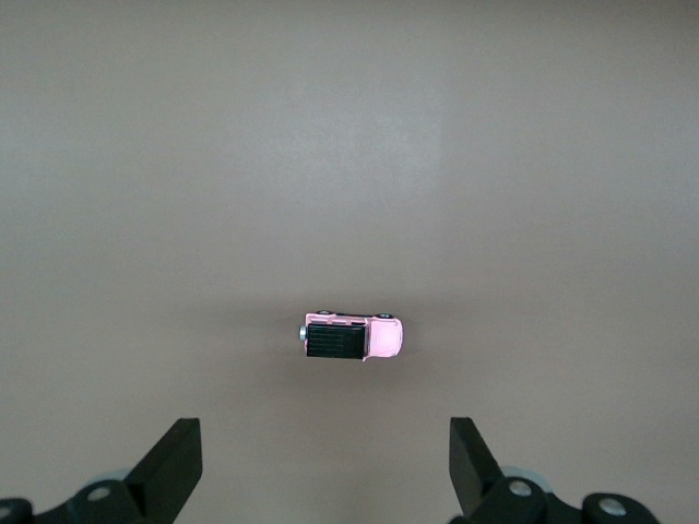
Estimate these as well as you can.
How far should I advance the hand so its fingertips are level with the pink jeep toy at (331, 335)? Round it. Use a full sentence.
Measured along the approach axis, the fingertips are short of the pink jeep toy at (331, 335) by 35 cm.
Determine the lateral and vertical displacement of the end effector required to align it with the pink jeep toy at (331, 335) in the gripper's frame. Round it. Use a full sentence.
The sideways and vertical offset from the gripper's axis to the pink jeep toy at (331, 335) is 2 cm to the left and 5 cm down.
